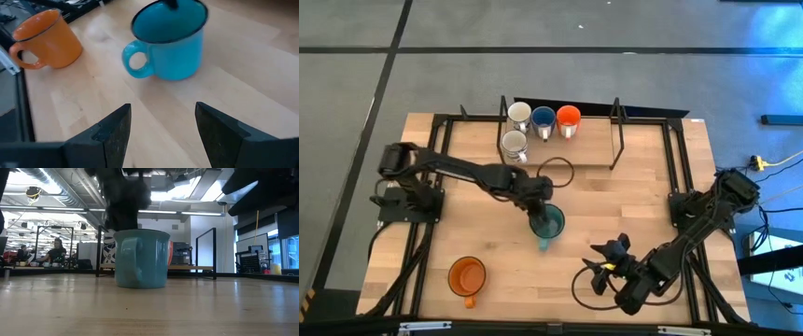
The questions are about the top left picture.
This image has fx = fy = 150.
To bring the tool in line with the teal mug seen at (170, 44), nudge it right.
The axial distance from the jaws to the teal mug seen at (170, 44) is 4 inches.
